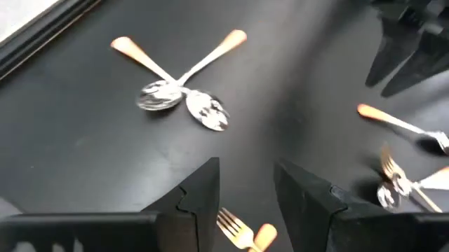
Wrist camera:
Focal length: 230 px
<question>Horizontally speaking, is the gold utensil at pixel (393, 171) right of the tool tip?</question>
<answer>yes</answer>
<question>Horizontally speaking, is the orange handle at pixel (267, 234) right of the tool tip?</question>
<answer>yes</answer>
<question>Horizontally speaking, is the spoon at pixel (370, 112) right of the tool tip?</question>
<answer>yes</answer>
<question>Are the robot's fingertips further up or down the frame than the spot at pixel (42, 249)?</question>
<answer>The robot's fingertips are further up in the frame.</answer>
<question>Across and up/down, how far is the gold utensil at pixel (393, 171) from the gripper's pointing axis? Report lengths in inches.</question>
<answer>Go 9.3 inches right and 4.6 inches down.</answer>
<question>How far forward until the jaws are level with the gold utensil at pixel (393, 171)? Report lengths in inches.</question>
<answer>7.6 inches or so.</answer>
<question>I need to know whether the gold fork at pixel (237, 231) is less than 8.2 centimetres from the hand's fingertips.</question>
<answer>no</answer>
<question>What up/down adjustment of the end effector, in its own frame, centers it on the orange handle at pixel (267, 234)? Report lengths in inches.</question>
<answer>Go 6.2 inches down.</answer>
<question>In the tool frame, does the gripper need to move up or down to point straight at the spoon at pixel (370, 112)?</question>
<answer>You'd move down.</answer>
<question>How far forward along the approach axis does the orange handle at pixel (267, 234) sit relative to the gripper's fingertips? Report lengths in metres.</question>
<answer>Something like 0.115 metres.</answer>
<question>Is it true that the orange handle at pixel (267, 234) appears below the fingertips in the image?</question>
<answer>Yes.</answer>
